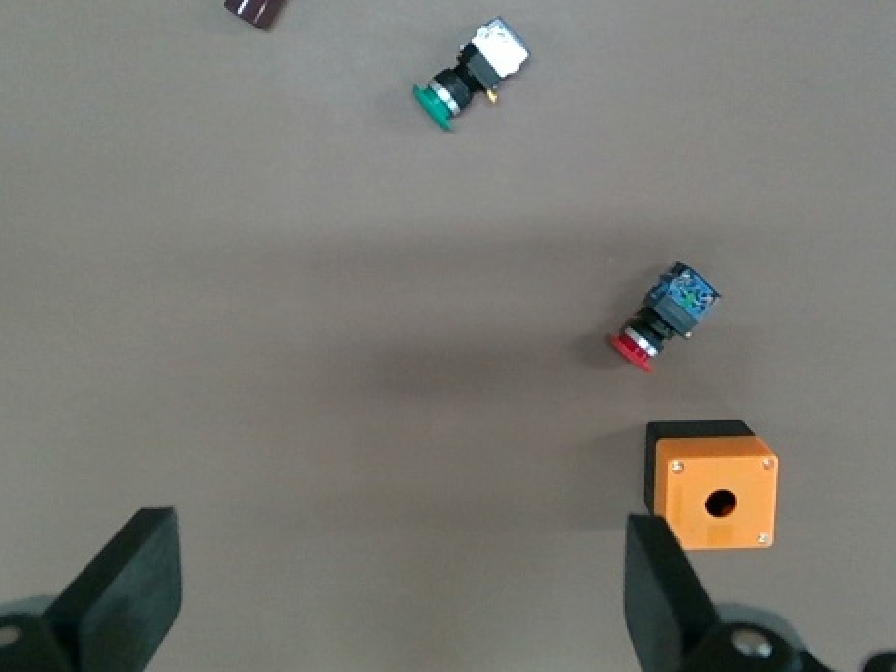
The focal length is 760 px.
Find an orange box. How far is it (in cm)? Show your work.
Pixel: (710, 466)
Endpoints: (647, 485), (777, 485)
Size in pixels = 777 - 647 = 130 px
Physical size: about 8.9 cm
Distance from the camera = focal length * physical size / size in pixels = 760 * 8.9 / 130 = 52.0 cm
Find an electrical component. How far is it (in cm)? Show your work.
Pixel: (496, 54)
Endpoints: (430, 116), (518, 37)
Size in pixels = sqrt((518 - 430)^2 + (116 - 37)^2) = 118 px
Physical size: about 7.8 cm
Distance from the camera = focal length * physical size / size in pixels = 760 * 7.8 / 118 = 50.2 cm
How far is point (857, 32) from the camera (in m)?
0.528
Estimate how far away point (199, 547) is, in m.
0.603
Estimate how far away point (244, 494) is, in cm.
59.5
